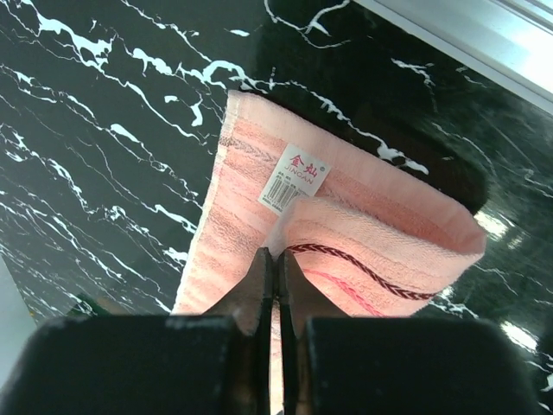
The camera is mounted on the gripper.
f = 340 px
<question>Calculate the distance from point (328, 174) to point (445, 127). Use centimetres. Tell me briefly.</question>
<answer>5.9 centimeters or so.</answer>
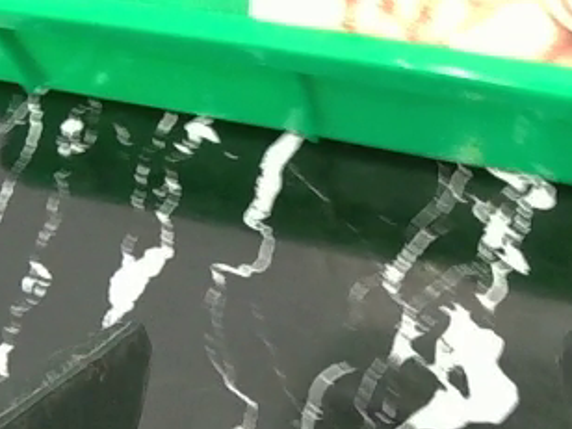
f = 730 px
<question>Calculate the distance from point (233, 51) to point (147, 411). Use centimetres. Tell me briefly.</question>
<answer>12.1 centimeters or so.</answer>
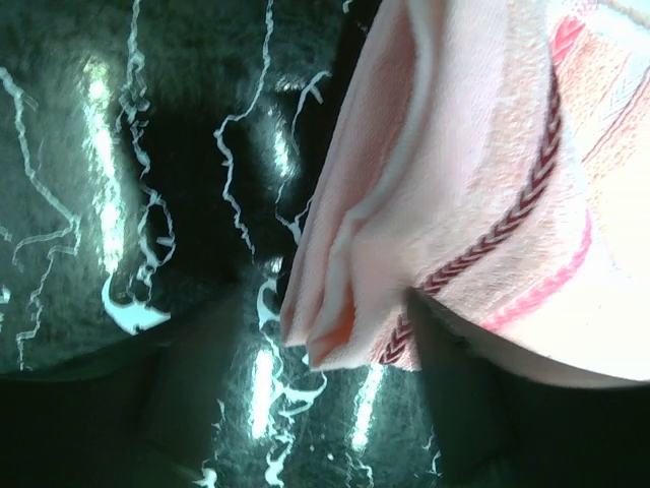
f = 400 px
<question>Calculate the distance from point (135, 346) to point (128, 375). Use centimetres. Tell me briefly.</question>
<answer>1.7 centimeters or so.</answer>
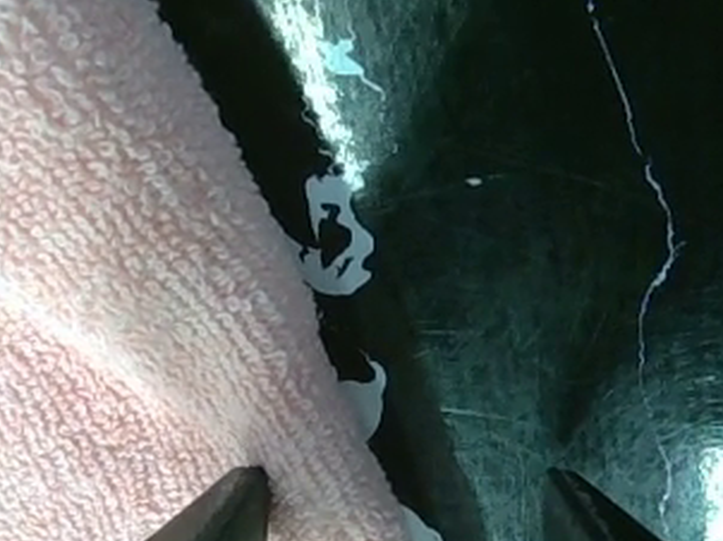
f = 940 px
<question>Calculate the distance from point (39, 384) to point (633, 84). Use centimetres. Tell me briefly.</question>
<answer>9.9 centimeters or so.</answer>
